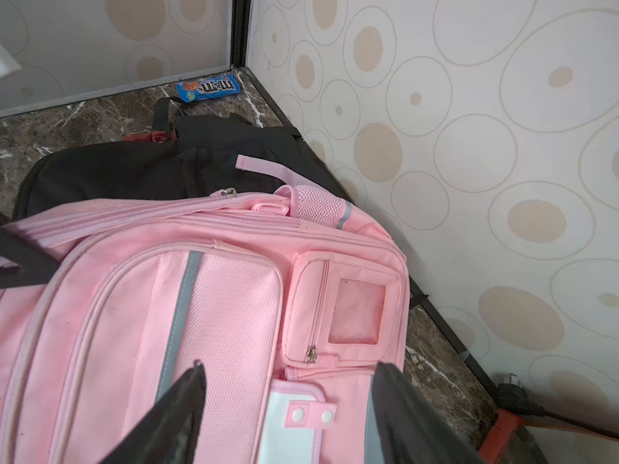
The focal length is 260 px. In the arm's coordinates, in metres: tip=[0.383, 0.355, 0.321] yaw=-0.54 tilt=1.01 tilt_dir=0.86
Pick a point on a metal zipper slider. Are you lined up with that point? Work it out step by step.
Metal zipper slider: pixel (310, 360)
Spot straight below the gripper: (243, 385)
Gap right in the image ~ 0.065 m
Gap up in the image ~ 0.022 m
Image right, in the arm's axes = (cos(yaw), sin(yaw)) = (cos(-0.54), sin(-0.54)) = (0.858, -0.514)
Image up, in the arm's axes = (-sin(yaw), cos(yaw)) = (0.514, 0.858)
Move = gap right * image right + gap up * image up = 0.065 * (0.858, -0.514) + 0.022 * (0.514, 0.858) = (0.067, -0.015) m
Target = tip + move = (0.383, 0.355) + (0.067, -0.015) = (0.450, 0.340) m
Length of the move = sqrt(0.067**2 + (-0.015)**2) = 0.069 m
Lined up (within 0.02 m)? 0.069 >= 0.02, so no
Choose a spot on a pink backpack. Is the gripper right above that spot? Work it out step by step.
Pink backpack: pixel (262, 284)
Spot straight below the gripper: (243, 385)
Gap right in the image ~ 0.006 m
Gap up in the image ~ 0.072 m
Image right, in the arm's axes = (cos(yaw), sin(yaw)) = (cos(-0.54), sin(-0.54)) = (0.858, -0.514)
Image up, in the arm's axes = (-sin(yaw), cos(yaw)) = (0.514, 0.858)
Move = gap right * image right + gap up * image up = 0.006 * (0.858, -0.514) + 0.072 * (0.514, 0.858) = (0.042, 0.059) m
Target = tip + move = (0.383, 0.355) + (0.042, 0.059) = (0.425, 0.414) m
Length of the move = sqrt(0.042**2 + 0.059**2) = 0.072 m
Lined up (within 0.02 m)? 0.072 >= 0.02, so no
